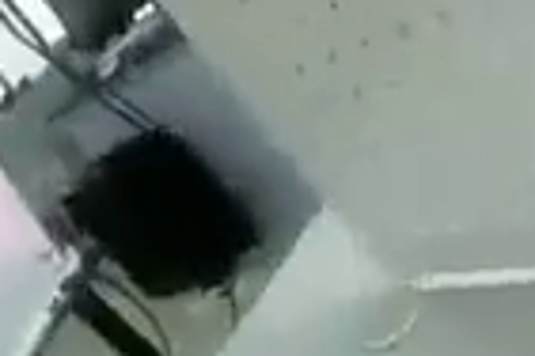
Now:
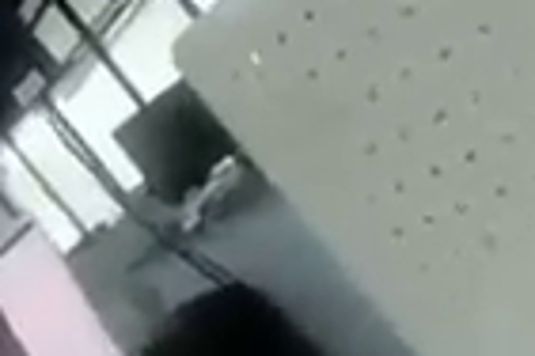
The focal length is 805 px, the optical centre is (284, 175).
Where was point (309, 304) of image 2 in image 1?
[227, 151]
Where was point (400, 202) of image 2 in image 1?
[271, 1]
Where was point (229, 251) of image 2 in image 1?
[147, 97]
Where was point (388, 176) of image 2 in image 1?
out of view
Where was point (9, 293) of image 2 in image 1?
out of view
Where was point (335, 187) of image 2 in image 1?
out of view
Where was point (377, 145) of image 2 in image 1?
out of view
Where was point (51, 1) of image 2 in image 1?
out of view
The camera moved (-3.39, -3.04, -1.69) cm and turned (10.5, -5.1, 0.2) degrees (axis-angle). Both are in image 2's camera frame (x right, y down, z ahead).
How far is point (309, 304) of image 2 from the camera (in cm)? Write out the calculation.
In image 1: (227, 151)
Lens distortion: small
With the camera's turn undone = (227, 151) rotated by (-10.5, 5.1, -0.2) degrees = (299, 300)
Shift in x = 299 - 309 = -10 px
Pixels from centre = 299 - 284 = 15 px
Depth = (focal length * move right - pixels from centre * move ahead) / shift = (805 * (-3.39) - 15 * (-1.69)) / (-10) = (-2728.95 - (-25.35)) / (-10) = -2703.6 / (-10) = 270.4 cm
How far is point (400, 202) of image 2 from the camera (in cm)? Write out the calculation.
In image 1: (271, 1)
Lens distortion: small
With the camera's turn undone = (271, 1) rotated by (-10.5, 5.1, -0.2) degrees = (342, 151)
Shift in x = 342 - 400 = -58 px
Pixels from centre = 342 - 284 = 58 px
Depth = (focal length * move right - pixels from centre * move ahead) / shift = (805 * (-3.39) - 58 * (-1.69)) / (-58) = (-2728.95 - (-98.02)) / (-58) = -2630.93 / (-58) = 45.4 cm
